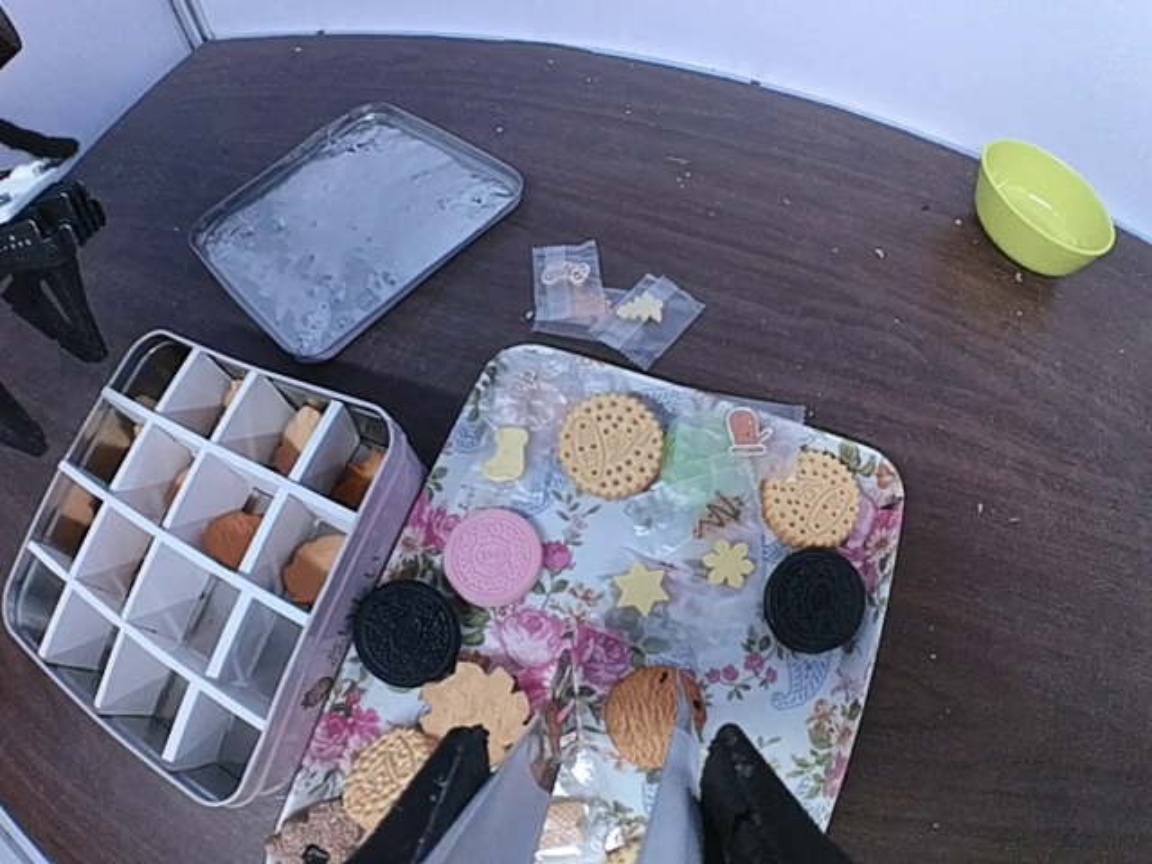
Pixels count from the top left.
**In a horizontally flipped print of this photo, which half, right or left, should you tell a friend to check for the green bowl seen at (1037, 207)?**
Left

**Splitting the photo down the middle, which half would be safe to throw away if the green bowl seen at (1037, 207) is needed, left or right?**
Left

